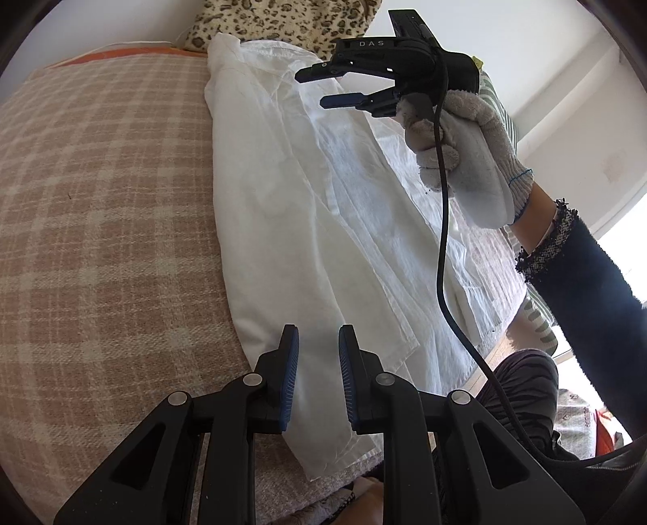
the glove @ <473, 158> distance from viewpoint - 150 millimetres
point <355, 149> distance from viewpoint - 282 millimetres
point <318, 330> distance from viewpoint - 131 millimetres
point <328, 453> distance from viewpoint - 105 millimetres
